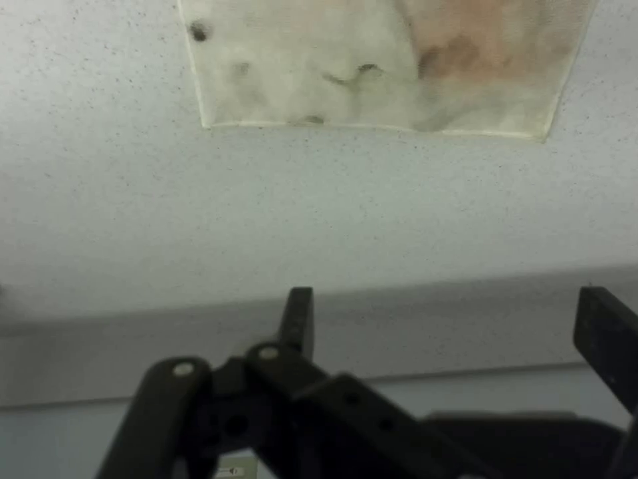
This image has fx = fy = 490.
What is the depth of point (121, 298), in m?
0.613
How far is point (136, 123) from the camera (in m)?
0.406
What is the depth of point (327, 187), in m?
0.471
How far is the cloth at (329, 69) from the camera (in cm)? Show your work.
Actual size ≈ 28.6 cm
Opposite edges: (194, 69), (569, 69)
Size in the image = 569 - 194 = 375 px
Distance from the camera = focal length * actual size / size in the image = 490 * 28.6 / 375 = 37.4 cm
